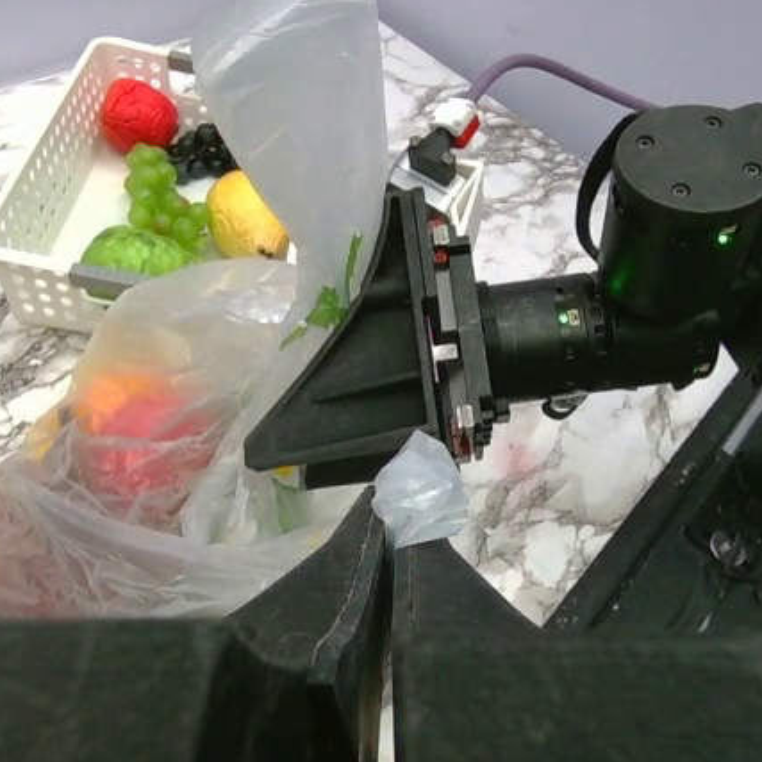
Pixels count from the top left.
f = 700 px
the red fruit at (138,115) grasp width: 7 cm
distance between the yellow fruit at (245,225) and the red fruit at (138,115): 16 cm
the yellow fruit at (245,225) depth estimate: 57 cm
